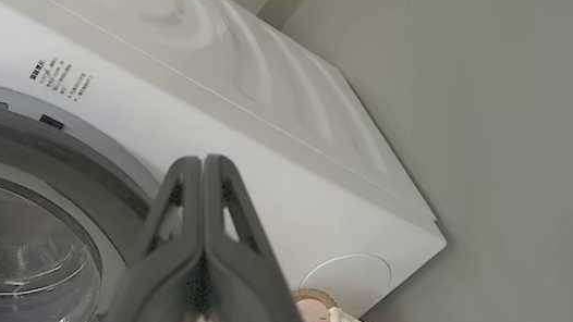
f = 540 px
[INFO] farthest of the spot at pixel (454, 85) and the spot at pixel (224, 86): the spot at pixel (454, 85)
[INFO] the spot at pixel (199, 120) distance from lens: 50 centimeters
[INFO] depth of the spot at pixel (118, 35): 50 centimeters
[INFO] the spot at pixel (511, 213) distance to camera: 66 centimeters
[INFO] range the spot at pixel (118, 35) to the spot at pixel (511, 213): 48 centimeters
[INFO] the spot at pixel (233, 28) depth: 82 centimeters
